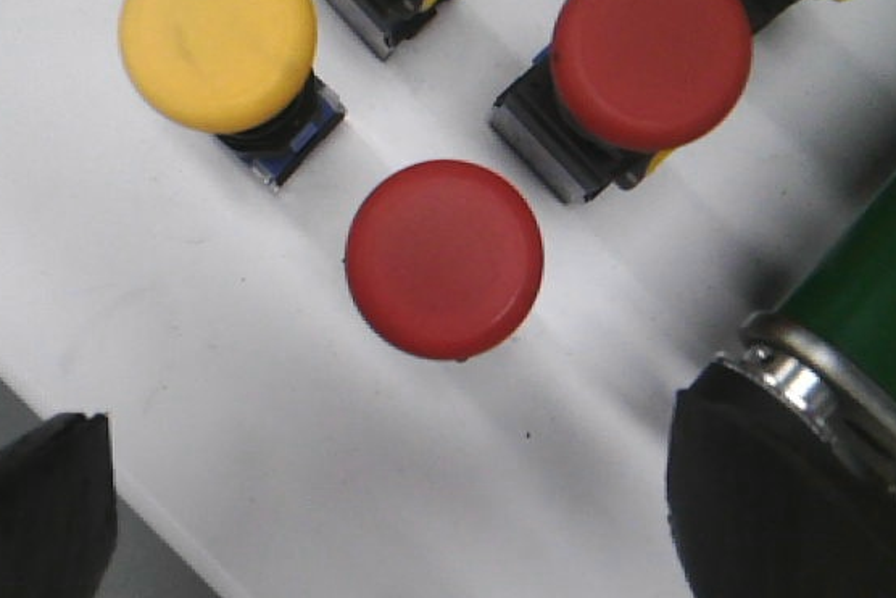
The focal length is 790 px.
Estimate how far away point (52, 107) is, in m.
0.226
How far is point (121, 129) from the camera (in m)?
0.226
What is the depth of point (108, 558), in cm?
9.6
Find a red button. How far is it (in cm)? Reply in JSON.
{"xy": [443, 250], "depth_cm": 15.0}
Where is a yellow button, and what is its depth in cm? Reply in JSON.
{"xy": [218, 20], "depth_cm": 15.2}
